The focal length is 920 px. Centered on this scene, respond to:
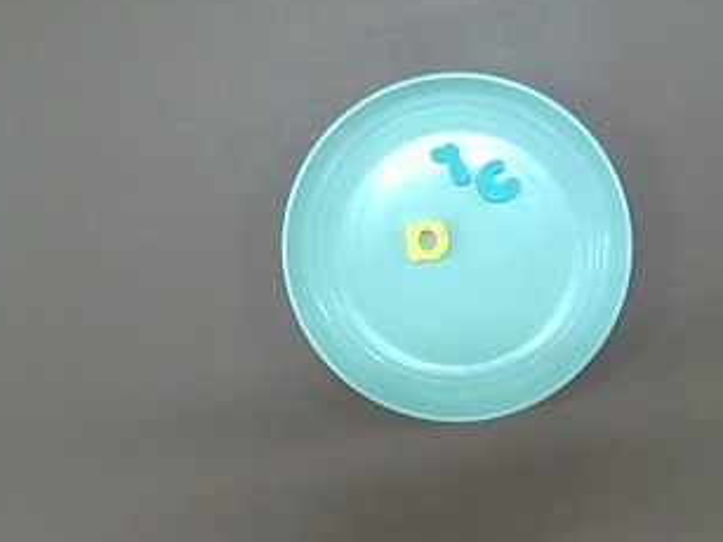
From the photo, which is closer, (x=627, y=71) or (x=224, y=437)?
(x=627, y=71)

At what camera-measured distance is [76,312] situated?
1.854 ft

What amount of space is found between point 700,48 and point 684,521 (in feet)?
0.924

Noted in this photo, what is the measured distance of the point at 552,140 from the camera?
20.25 inches

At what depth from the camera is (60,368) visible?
0.569 m

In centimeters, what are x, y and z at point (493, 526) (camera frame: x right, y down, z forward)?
(8.1, 15.7, 55.0)

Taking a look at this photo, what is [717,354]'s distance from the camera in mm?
527

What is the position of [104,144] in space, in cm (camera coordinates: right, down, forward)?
(-15.0, -7.4, 55.4)

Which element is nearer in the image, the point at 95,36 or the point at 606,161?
the point at 606,161

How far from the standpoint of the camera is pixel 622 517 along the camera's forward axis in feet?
1.777

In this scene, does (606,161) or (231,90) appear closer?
(606,161)

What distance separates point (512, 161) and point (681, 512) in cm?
23.6

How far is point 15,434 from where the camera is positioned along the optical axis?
57.6 centimetres

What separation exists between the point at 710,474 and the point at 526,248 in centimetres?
17.8

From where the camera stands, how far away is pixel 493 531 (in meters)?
0.551

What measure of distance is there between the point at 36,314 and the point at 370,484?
228 millimetres

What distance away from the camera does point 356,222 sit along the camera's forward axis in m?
0.536

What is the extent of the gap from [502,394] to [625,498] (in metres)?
0.104

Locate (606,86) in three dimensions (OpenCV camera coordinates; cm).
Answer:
(14.2, -10.6, 52.1)

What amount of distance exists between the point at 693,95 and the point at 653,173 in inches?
1.95

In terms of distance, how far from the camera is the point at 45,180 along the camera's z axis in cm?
55.9
